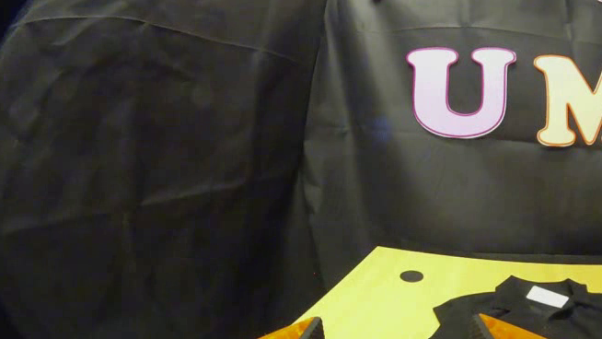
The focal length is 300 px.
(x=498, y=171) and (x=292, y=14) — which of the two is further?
(x=292, y=14)

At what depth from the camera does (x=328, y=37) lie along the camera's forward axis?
91.4 cm

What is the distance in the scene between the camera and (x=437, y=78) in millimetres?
710

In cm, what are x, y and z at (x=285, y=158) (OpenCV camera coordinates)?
(-4.6, -3.5, 86.0)

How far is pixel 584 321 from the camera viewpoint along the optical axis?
228 mm

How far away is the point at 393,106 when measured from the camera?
0.790m

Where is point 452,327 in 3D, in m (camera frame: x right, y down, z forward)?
(0.201, 0.269, 0.327)

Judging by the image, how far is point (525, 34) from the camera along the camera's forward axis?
554 mm

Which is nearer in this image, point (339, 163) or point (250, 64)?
point (250, 64)

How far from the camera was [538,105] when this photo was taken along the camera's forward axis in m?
0.554

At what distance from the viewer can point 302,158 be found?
0.923m

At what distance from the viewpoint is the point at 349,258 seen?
93.3 centimetres

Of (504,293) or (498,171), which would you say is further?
(498,171)

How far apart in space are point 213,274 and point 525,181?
83.4cm

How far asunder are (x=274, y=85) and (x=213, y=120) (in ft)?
0.773

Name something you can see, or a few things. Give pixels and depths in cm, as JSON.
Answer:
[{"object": "tabletop", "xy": [383, 306], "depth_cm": 42.9}, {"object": "white label", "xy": [549, 297], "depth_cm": 32.7}]

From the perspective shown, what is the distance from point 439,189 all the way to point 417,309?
0.426 m

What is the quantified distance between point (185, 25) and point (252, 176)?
454 millimetres
